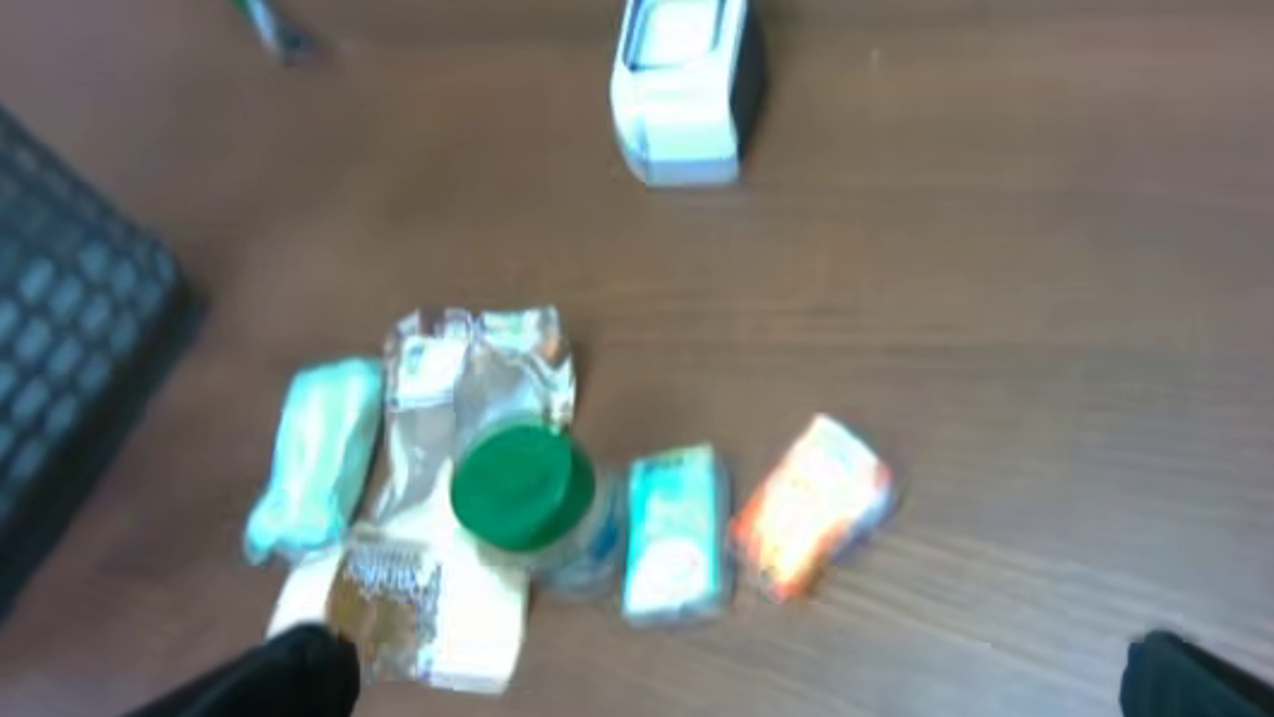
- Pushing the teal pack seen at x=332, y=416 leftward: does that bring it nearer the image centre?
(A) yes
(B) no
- B
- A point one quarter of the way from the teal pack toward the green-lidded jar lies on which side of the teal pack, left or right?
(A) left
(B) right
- B
